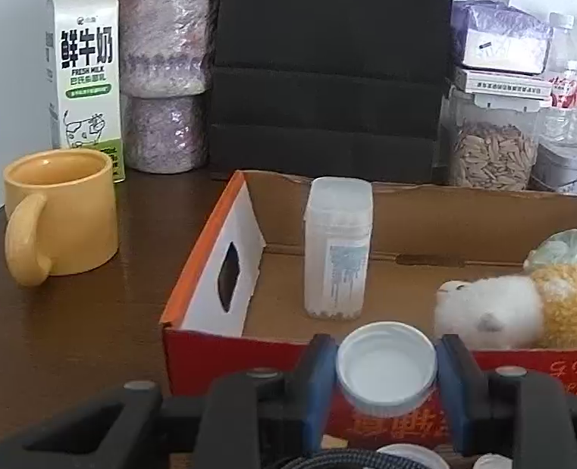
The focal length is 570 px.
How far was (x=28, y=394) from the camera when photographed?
306 millimetres

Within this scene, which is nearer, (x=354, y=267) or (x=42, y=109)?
(x=354, y=267)

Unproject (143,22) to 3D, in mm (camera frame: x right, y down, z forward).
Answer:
(-165, -227, 576)

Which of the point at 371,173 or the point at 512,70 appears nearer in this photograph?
the point at 512,70

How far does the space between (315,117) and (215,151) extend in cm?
12.1

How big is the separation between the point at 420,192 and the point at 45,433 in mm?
399

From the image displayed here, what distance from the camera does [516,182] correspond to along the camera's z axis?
2.053 feet

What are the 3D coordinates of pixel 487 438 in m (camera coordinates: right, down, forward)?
(0.035, 0.038, 0.095)

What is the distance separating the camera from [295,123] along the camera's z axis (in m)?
0.625

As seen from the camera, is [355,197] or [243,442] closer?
[243,442]

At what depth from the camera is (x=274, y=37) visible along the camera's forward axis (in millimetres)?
592

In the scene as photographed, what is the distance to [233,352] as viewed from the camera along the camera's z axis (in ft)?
0.823

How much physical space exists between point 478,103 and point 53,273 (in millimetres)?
457

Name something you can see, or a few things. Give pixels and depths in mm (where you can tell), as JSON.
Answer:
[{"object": "yellow mug", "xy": [60, 211], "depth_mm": 409}, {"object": "small white bottle cap", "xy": [386, 374], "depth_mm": 134}, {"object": "orange cardboard box", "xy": [210, 242], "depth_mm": 343}, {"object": "clear plastic jar", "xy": [338, 245]}]

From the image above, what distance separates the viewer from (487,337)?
310 millimetres

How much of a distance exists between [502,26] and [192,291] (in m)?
0.443

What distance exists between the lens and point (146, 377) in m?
0.330

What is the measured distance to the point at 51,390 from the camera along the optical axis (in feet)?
1.022
